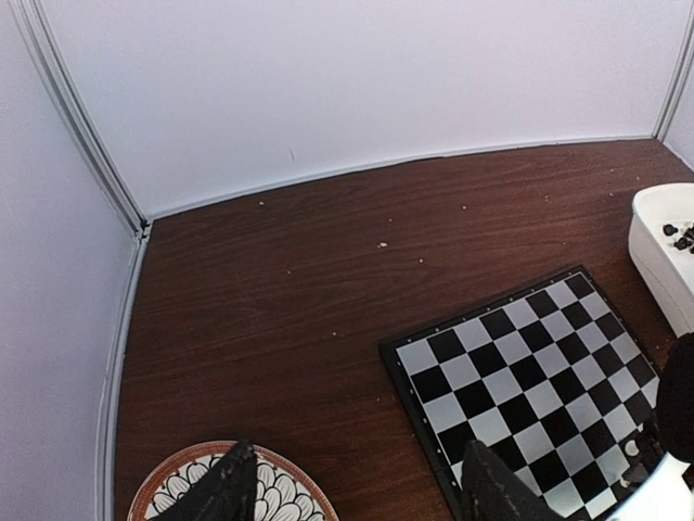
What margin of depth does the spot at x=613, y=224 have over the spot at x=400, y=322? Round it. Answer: approx. 3 inches
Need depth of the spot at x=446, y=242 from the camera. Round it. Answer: approx. 18 inches
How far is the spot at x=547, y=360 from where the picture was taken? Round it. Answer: approx. 13 inches
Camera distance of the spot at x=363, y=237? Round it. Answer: approx. 19 inches
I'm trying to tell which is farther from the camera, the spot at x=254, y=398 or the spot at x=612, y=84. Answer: the spot at x=612, y=84
